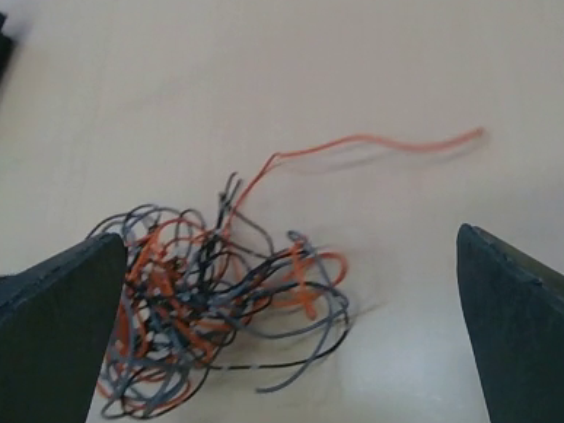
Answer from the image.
Figure out whether point <47, 105> or point <166, 241> is nearer the camera.
Answer: Between point <166, 241> and point <47, 105>, the lens is nearest to point <166, 241>.
How far away does point <324, 6> sit from the point where this was shot?
Answer: From the lens, point <324, 6> is about 0.338 metres away.
What distance separates point <471, 178> from the camera?
Answer: Point <471, 178> is at a depth of 0.248 metres.
Check which of point <21, 6> and point <177, 242> is farther from the camera.
Answer: Of point <21, 6> and point <177, 242>, the more remote from the camera is point <21, 6>.
what depth is point <532, 177> at
Answer: The distance from the camera to point <532, 177> is 0.231 metres.
Could you tell me how far apart point <47, 105> and point <21, 6> really are?
Answer: Straight-line distance, point <47, 105> to point <21, 6>: 0.196 metres.
